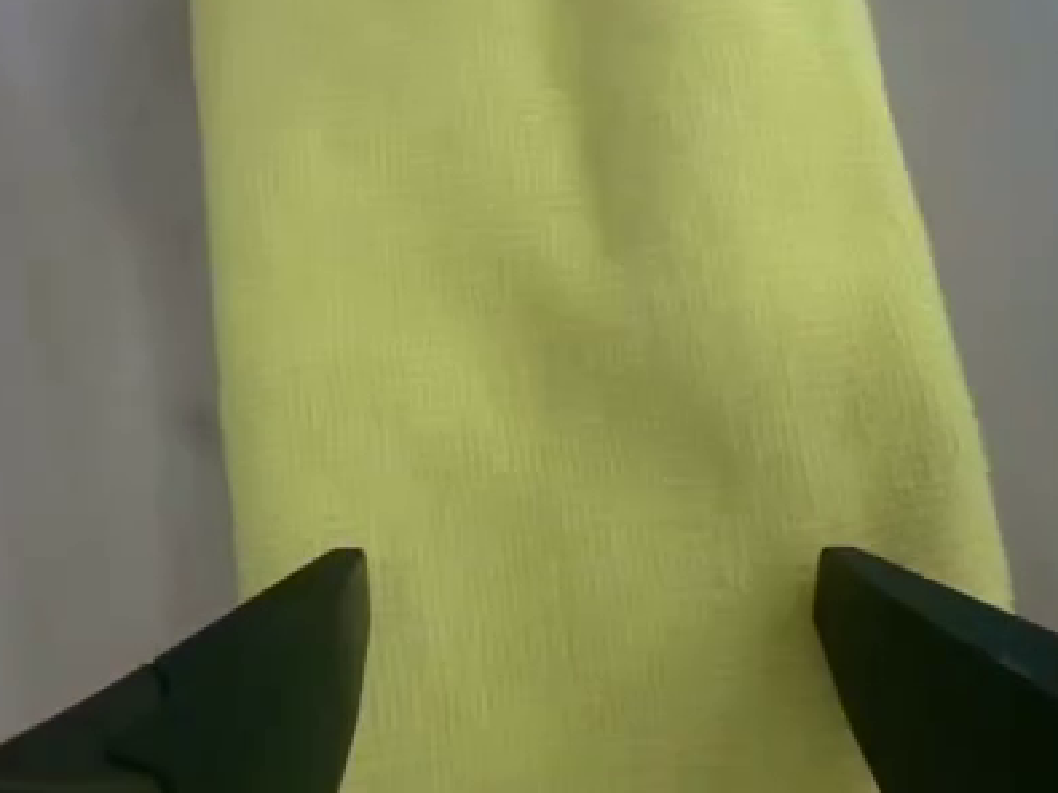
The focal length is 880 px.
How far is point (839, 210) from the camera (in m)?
0.125
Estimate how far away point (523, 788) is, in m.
0.115
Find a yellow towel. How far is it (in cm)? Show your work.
Location: (595, 389)
Opposite edges: (228, 464), (967, 405)
Apparent size = √((967 - 228)² + (464 - 405)²) = 741 px
True size ≈ 10.4 cm
Distance from the camera = focal length · true size / apparent size = 880 · 10.4 / 741 = 12.4 cm
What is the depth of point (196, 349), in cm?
14.0
